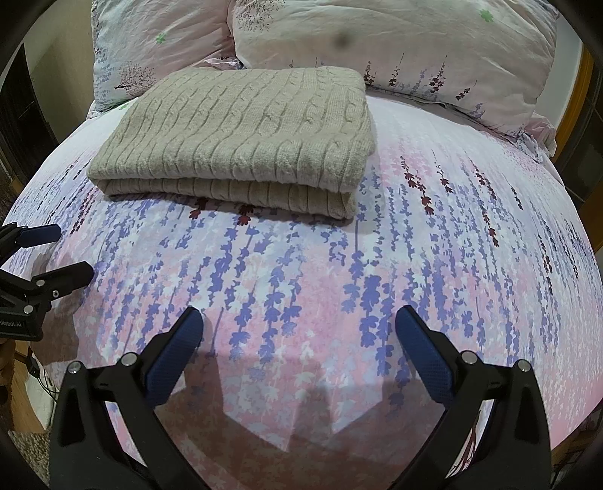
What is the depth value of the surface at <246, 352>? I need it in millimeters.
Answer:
110 millimeters.
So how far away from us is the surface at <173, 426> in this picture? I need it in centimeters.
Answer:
8.3 centimeters.
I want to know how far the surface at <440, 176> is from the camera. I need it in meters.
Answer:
0.181 meters.
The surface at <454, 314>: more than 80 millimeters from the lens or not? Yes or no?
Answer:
Yes.
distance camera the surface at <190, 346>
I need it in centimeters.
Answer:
9.4 centimeters.
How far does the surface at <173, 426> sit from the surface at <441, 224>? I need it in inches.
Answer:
8.6 inches.
